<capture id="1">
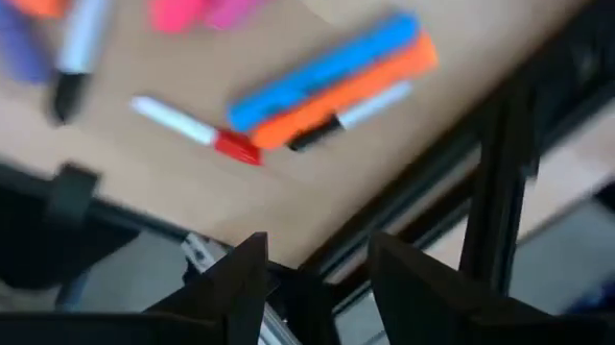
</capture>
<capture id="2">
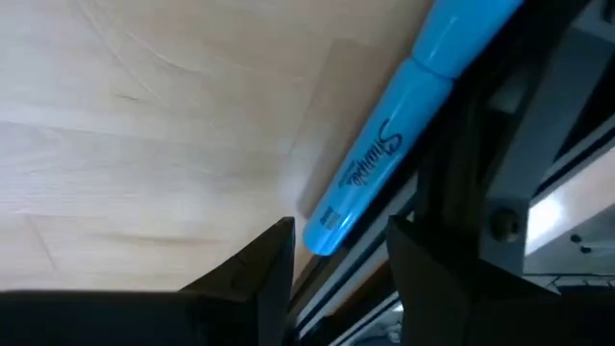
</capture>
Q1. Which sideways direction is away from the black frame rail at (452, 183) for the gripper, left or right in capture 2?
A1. Left.

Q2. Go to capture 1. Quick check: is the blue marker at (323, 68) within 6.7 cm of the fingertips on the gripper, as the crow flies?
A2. No.

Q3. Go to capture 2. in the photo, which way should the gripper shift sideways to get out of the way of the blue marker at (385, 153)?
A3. Left.

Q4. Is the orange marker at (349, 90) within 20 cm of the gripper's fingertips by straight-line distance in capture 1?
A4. Yes.

